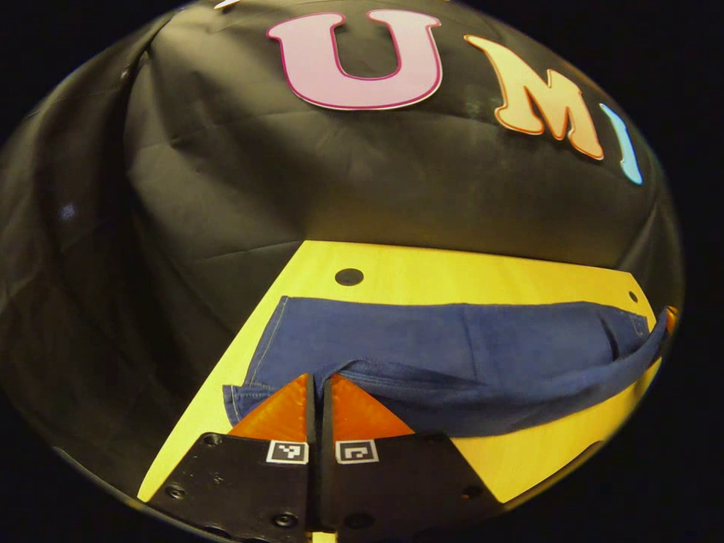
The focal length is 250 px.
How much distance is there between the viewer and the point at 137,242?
0.398m

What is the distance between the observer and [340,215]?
446 millimetres

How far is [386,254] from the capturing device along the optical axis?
0.442m

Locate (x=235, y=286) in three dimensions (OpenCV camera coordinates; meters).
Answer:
(-0.310, 0.041, 0.536)

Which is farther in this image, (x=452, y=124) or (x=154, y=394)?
(x=154, y=394)

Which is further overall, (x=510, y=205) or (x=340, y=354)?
(x=510, y=205)

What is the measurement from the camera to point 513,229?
0.407 metres

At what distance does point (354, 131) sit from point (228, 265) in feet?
1.390

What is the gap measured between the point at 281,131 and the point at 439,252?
1.236 feet

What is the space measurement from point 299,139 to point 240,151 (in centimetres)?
12.1

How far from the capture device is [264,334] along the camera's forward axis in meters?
0.285

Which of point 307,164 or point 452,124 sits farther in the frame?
point 307,164

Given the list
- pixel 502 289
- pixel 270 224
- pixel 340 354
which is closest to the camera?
pixel 340 354

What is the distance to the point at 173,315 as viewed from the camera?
1.637 feet

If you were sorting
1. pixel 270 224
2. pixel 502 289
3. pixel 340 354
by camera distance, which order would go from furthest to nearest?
1. pixel 270 224
2. pixel 502 289
3. pixel 340 354

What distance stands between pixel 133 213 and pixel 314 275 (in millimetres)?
502

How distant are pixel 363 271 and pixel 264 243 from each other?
0.238 meters

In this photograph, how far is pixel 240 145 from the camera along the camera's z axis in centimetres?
34.6

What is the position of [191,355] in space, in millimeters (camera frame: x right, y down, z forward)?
(-491, 285, 537)

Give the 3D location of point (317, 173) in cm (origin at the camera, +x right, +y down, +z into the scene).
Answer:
(-7.3, -19.6, 38.7)

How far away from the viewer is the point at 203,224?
43.6 centimetres

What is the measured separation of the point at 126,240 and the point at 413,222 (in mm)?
659

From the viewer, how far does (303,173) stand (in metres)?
0.389
